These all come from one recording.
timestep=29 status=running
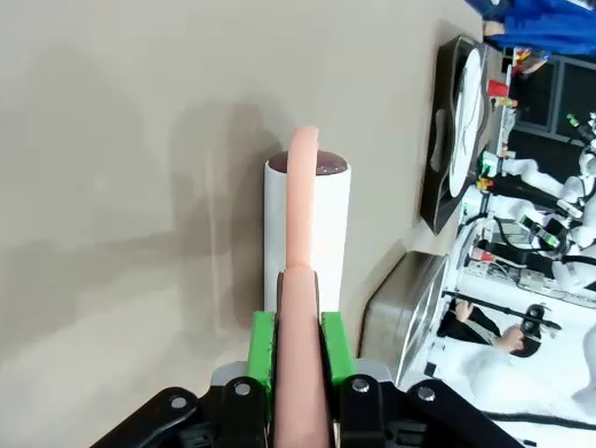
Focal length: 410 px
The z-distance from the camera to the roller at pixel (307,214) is 16.7 centimetres.
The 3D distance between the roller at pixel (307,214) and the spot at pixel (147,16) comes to 9.8 centimetres.
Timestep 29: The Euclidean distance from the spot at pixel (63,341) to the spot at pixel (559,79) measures 464.9 centimetres.
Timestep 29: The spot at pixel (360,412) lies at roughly 9.5 centimetres from the camera.
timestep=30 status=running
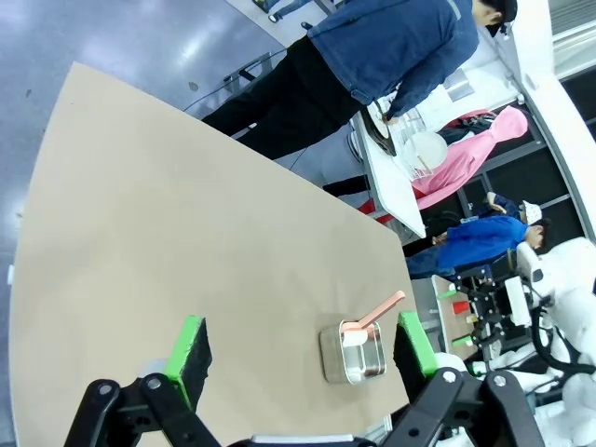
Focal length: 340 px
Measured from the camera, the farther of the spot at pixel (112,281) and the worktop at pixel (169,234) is the worktop at pixel (169,234).
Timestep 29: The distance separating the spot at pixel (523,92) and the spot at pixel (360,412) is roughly 465.5 centimetres.
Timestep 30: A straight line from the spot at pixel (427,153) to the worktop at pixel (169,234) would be 162.4 centimetres long.
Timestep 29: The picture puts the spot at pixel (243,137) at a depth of 19.6 centimetres.
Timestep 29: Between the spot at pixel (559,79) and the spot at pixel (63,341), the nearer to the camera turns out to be the spot at pixel (63,341).
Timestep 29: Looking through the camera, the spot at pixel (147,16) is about 12.9 centimetres away.
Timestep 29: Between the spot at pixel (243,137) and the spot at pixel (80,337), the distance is 11.6 centimetres.
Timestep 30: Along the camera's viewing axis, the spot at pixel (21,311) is 24.9 centimetres out.
